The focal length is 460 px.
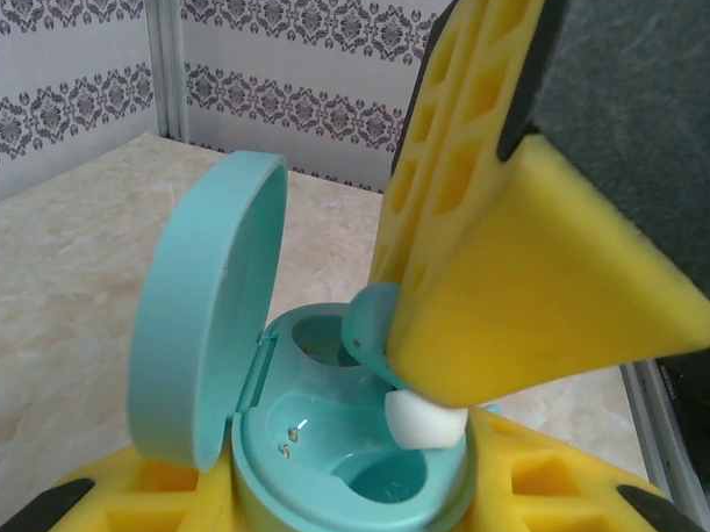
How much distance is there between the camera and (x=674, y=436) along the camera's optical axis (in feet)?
1.242

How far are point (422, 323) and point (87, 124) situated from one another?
2.380 ft

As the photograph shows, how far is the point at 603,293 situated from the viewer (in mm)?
52

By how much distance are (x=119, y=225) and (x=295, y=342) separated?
50.2 cm

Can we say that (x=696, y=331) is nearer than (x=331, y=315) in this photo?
Yes

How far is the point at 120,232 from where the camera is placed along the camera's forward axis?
512 millimetres

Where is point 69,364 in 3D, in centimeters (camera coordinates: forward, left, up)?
(35.9, 22.8, -7.8)

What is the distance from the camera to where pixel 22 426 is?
12.26 inches

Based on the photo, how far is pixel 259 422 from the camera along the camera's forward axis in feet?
0.249

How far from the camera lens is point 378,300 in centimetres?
7.2

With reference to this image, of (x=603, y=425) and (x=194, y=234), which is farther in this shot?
(x=603, y=425)

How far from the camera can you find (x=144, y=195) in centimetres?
58.5

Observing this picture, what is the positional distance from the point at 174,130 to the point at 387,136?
0.377 m

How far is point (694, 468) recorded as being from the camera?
1.174 ft

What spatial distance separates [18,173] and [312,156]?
409 mm

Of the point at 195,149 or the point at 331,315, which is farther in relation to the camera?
the point at 195,149

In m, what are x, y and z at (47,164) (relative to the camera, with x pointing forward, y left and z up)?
(0.592, 0.406, 0.134)

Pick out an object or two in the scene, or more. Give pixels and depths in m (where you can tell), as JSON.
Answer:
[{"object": "earbud", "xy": [371, 321], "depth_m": 0.071}, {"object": "light blue charging case", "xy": [336, 474]}]
